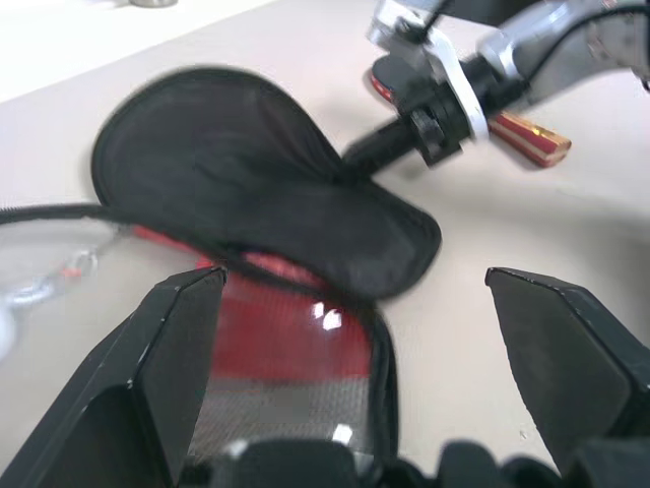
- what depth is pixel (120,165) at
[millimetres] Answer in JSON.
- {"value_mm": 303}
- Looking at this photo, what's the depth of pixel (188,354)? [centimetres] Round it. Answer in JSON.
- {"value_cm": 8}
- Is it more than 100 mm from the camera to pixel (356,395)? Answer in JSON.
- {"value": true}
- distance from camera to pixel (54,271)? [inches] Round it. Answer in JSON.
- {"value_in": 10}
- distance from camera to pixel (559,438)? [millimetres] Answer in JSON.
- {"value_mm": 74}
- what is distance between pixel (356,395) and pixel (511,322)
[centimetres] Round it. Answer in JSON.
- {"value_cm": 13}
